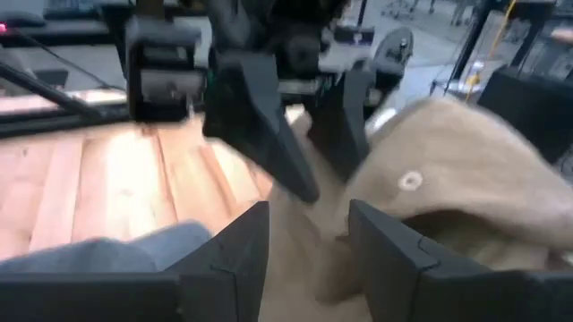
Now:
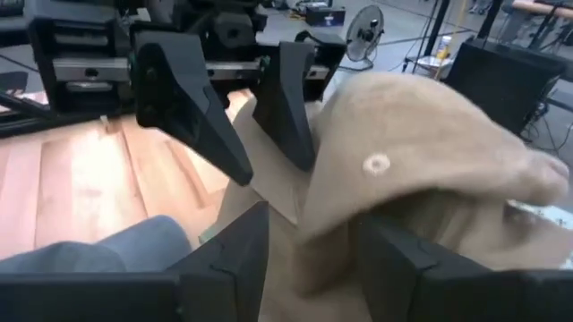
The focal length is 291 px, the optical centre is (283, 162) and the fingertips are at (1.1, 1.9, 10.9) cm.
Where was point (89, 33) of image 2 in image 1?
[173, 49]
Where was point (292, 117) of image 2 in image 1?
[353, 140]
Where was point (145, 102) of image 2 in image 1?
[216, 117]
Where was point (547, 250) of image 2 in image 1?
out of view
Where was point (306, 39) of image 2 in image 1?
[365, 67]
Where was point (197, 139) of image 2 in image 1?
[266, 158]
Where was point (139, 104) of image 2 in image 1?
[207, 118]
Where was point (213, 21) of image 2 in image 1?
[286, 44]
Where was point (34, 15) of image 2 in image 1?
[137, 35]
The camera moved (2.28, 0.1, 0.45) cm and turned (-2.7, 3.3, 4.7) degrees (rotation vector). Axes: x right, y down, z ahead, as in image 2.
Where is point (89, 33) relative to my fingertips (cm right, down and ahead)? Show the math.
In image 1: (173, 49)
Lens distortion: small
With the camera's turn undone = (173, 49) rotated by (2.7, -3.3, -4.7) degrees = (141, 40)
Disparity in x = 141 - 89 = 52 px
Pixels from centre = 141 - 283 = -142 px
Depth = (focal length · move right - pixels from centre · move ahead) / disparity = (291 · 2.28 - (-142) · 0.45) / 52 = (663.48 - (-63.9)) / 52 = 727.38 / 52 = 14.0 cm
Right of the camera ≈ -9.5 cm
Down from the camera ≈ -6.3 cm
Offset = (right, down, depth) - fingertips = (-9.5, -6.3, 14.0) - (1.1, 1.9, 10.9) = (-10.6, -8.2, 3.1) cm
Would the fingertips close on that exact spot? no
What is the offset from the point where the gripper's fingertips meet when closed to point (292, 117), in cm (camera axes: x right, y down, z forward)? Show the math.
In image 1: (353, 140)
Lens distortion: small
With the camera's turn undone = (353, 140) rotated by (2.7, -3.3, -4.7) degrees = (333, 122)
Disparity in x = 333 - 292 = 41 px
Pixels from centre = 333 - 283 = 50 px
Depth = (focal length · move right - pixels from centre · move ahead) / disparity = (291 · 2.28 - 50 · 0.45) / 41 = (663.48 - 22.5) / 41 = 640.98 / 41 = 15.6 cm
Right of the camera = (x - centre x) · depth / focal length = (292 - 283) · 15.6 / 291 = 0.5 cm
Down from the camera = (y - centre y) · depth / focal length = (117 - 162) · 15.6 / 291 = -2.4 cm
Offset = (right, down, depth) - fingertips = (0.5, -2.4, 15.6) - (1.1, 1.9, 10.9) = (-0.6, -4.3, 4.7) cm
Would the fingertips close on that exact spot? no
